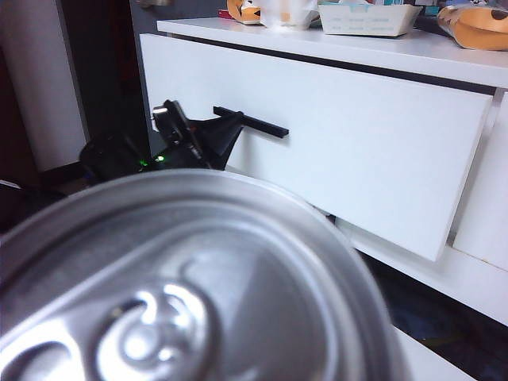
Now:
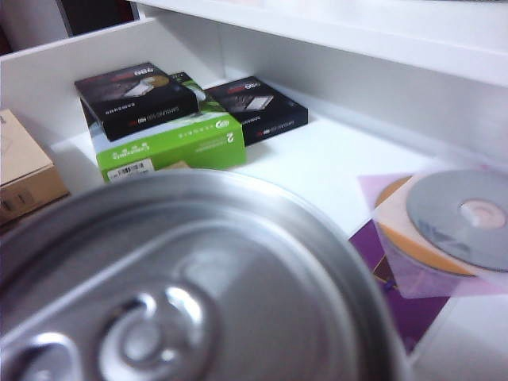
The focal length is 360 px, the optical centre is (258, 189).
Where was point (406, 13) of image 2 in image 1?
[337, 43]
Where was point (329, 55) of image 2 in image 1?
hidden
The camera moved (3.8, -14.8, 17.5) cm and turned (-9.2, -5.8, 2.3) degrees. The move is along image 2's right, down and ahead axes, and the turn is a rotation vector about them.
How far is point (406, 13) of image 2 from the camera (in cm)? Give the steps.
Match in image 1: (337, 43)
Lens distortion: small
Without the rotation = (337, 43) rotated by (9.2, 5.8, -2.3) degrees = (377, -40)
Shift in y = -40 − 13 = -53 px
Pixels from centre = -40 − 189 = -229 px
Depth = (focal length × move down − pixels from centre × move ahead) / shift = (360 × (-14.8) − (-229) × 17.5) / (-53) = (-5328 − (-4007.5)) / (-53) = -1320.5 / (-53) = 24.9 cm
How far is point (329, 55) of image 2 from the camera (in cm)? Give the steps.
Match in image 1: hidden, so can't triangulate
Depth ≈ 41.9 cm
